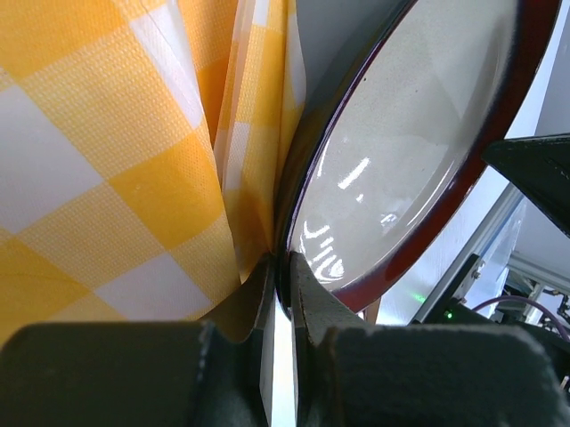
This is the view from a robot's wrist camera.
Pixel x=403, y=82 is at a depth of 16 centimetres.
Pixel x=299, y=96 has a depth from the camera of 12 centimetres.
The front-to-back separation from pixel x=209, y=147 back to pixel x=547, y=181 is 12 centimetres.
In this image, the depth of pixel x=16, y=87 is roughly 7 centimetres.
As the crow flies, pixel x=299, y=96 to pixel x=534, y=146 is 18 centimetres.
Pixel x=534, y=146 sits 21 centimetres from the camera.
